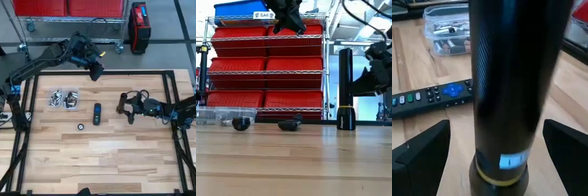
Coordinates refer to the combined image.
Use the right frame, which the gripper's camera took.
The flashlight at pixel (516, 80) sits 45 millimeters from the gripper's fingertips.
